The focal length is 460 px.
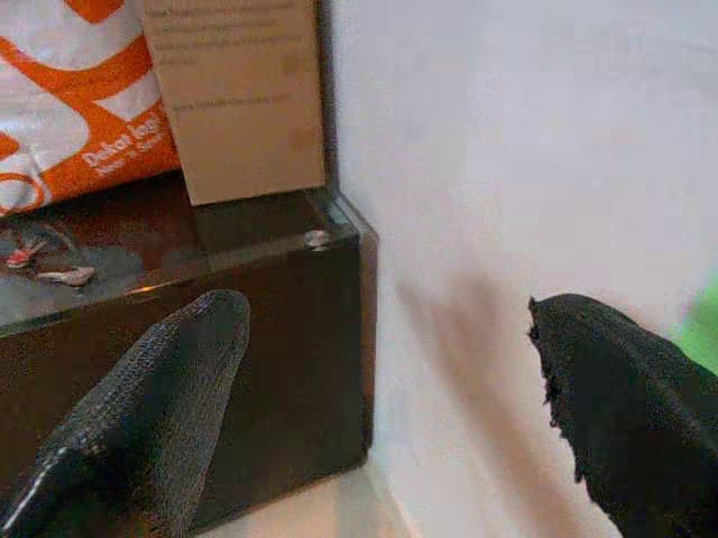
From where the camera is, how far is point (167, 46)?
1.461ft

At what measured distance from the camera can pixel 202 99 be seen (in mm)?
484

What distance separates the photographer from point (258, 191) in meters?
0.569

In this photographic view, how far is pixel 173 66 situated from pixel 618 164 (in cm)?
42.5

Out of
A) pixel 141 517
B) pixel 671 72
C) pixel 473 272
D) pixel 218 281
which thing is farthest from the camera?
pixel 218 281

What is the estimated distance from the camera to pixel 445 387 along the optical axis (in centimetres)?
48.9

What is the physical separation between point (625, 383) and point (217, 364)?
7.0 cm

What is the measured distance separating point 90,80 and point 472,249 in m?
0.452

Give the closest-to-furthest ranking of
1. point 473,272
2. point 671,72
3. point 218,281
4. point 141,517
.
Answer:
1. point 141,517
2. point 671,72
3. point 473,272
4. point 218,281

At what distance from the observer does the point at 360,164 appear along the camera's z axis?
526 mm

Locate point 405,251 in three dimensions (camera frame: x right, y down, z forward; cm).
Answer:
(4.8, -1.4, 48.4)

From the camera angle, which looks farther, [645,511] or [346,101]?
[346,101]

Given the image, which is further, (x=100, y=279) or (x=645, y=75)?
(x=100, y=279)

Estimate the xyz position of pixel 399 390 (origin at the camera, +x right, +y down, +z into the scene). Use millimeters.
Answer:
(56, 178, 641)

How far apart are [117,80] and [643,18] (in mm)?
520

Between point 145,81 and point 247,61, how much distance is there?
0.477 feet

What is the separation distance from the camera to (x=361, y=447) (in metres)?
0.824

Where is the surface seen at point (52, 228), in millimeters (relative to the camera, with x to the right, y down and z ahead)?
(-362, -43, 529)

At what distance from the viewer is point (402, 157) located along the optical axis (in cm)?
43.1

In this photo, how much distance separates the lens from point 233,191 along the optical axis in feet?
1.835

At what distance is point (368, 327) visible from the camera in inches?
25.02

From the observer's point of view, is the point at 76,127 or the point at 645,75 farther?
the point at 76,127
